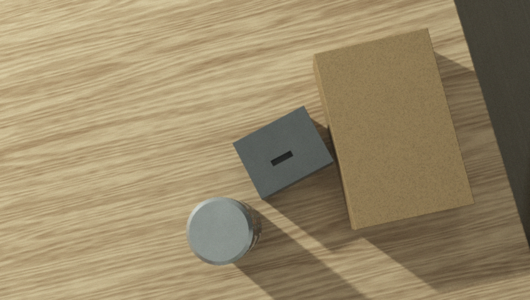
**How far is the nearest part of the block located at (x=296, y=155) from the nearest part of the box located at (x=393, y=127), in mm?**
5

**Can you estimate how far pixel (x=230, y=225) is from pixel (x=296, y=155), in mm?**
124

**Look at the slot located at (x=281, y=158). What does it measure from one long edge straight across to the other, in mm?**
7

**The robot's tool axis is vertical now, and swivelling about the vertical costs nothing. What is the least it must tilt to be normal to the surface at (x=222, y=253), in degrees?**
0

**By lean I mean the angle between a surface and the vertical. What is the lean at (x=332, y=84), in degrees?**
90

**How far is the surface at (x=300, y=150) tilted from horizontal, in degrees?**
0

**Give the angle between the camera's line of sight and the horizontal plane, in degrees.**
82

